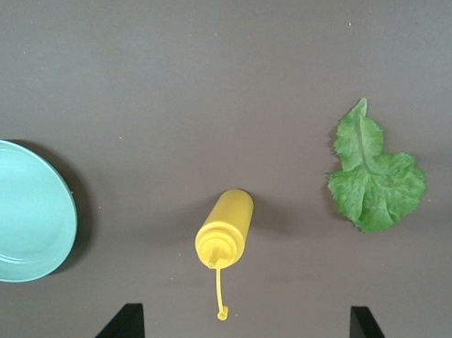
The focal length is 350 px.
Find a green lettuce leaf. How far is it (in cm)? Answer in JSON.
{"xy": [378, 186], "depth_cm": 45.4}
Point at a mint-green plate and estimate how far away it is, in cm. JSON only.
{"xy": [27, 204], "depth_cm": 47.4}
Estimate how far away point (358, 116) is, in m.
0.436
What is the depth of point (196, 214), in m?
0.480
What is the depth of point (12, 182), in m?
0.466
